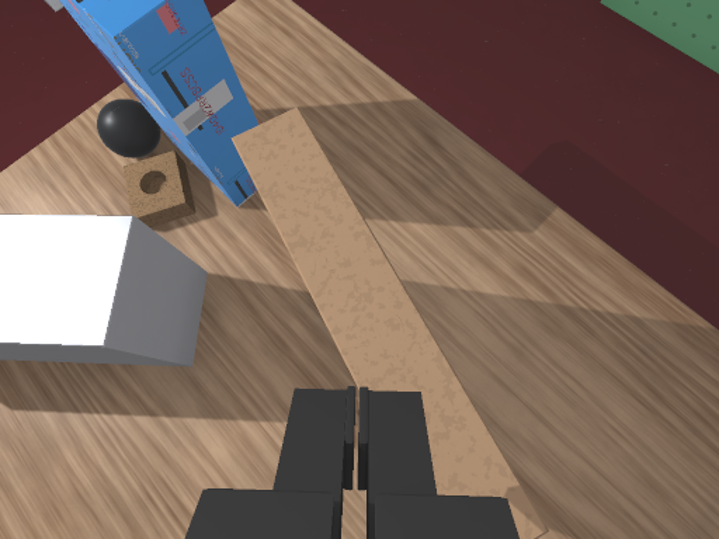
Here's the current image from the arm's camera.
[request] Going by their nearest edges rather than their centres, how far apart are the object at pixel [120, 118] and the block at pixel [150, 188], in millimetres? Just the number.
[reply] 8
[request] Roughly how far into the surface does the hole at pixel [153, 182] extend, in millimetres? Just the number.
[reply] 14
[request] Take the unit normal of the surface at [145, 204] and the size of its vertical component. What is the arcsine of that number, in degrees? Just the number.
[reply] 90
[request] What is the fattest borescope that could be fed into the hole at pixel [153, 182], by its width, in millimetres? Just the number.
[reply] 26
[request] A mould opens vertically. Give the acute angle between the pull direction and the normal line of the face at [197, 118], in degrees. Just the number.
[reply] 90
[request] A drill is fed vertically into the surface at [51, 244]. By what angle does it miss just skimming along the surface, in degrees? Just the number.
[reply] 90
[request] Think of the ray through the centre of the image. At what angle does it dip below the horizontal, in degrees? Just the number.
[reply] 71
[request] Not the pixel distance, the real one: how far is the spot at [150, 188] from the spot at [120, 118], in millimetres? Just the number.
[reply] 68
